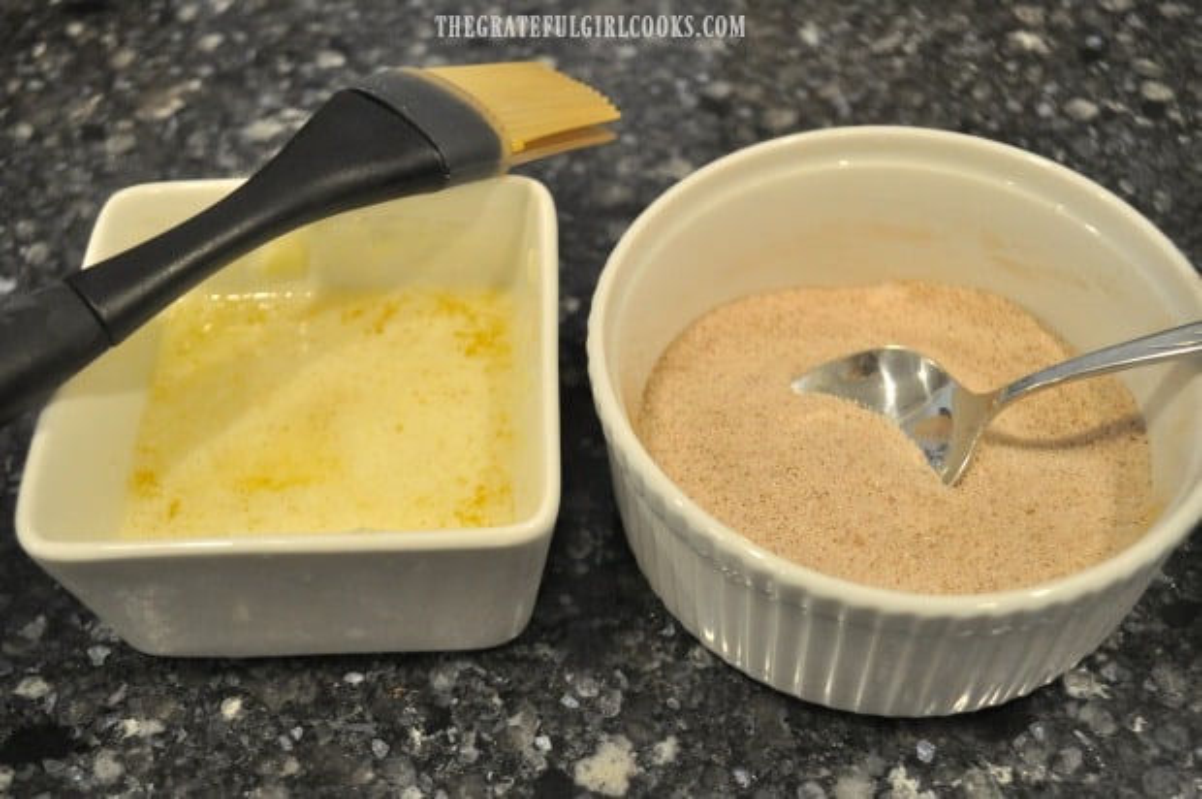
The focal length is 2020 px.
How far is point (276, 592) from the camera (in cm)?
34.5
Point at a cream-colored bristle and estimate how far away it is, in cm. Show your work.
Location: (534, 105)
Opposite edges: (423, 70), (611, 134)
Size in pixels = sqrt((611 - 423)^2 + (134 - 70)^2) = 199 px
Actual size: about 3.9 cm
Depth = focal length * actual size / size in pixels = 2020 * 3.9 / 199 = 39.6 cm
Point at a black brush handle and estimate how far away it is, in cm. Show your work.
Location: (270, 208)
Opposite edges: (92, 305), (417, 130)
Size in pixels = sqrt((417 - 92)^2 + (305 - 130)^2) = 369 px
Actual size: about 6.9 cm
Depth = focal length * actual size / size in pixels = 2020 * 6.9 / 369 = 37.8 cm
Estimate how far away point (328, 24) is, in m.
0.510
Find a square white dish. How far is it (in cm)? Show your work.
Location: (307, 565)
Opposite edges: (82, 600), (555, 305)
Size in pixels = sqrt((555 - 82)^2 + (600 - 305)^2) = 557 px
Actual size: about 9.8 cm
Depth = focal length * actual size / size in pixels = 2020 * 9.8 / 557 = 35.5 cm
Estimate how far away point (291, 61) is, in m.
0.499
